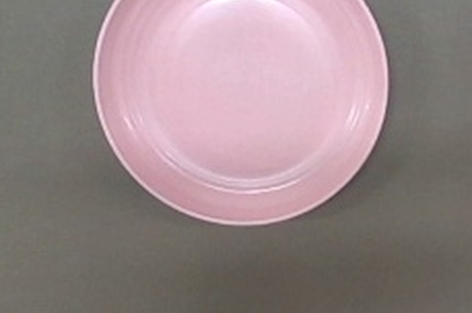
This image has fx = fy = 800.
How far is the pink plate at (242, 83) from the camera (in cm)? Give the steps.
Real span ≈ 19.6 cm
Edge pixels: (95, 79), (386, 79)
Span in pixels = 386 - 95 = 291 px
Depth = focal length · real span / span in pixels = 800 · 19.6 / 291 = 53.9 cm
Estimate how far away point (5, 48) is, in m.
0.553
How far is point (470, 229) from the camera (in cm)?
58.8
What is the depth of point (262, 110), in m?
0.564
